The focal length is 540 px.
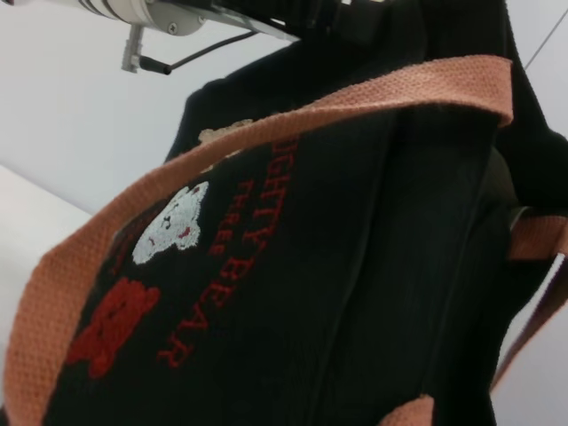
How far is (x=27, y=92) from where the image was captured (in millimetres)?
735

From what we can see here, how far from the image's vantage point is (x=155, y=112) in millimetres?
846

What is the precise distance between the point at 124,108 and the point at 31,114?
0.129m

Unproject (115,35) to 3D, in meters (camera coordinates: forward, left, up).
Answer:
(0.766, 0.246, 0.253)

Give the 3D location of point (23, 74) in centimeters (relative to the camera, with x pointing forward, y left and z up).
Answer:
(72.3, 35.5, 18.5)

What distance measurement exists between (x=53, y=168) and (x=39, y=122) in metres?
0.073

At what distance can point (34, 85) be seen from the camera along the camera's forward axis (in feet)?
2.414

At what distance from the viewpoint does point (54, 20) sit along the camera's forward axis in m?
0.715

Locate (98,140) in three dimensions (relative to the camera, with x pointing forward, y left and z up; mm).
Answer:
(816, 290, 111)

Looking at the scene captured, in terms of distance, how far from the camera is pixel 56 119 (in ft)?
2.531

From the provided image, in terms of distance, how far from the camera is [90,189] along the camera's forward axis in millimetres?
844

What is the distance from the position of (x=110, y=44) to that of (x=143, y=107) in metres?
0.104

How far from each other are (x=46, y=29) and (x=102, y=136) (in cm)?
16.7

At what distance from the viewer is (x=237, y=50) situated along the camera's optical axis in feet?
2.791

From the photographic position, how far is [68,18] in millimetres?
724

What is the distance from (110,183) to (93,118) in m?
0.109

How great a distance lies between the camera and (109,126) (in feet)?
2.679

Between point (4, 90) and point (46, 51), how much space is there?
0.075 m
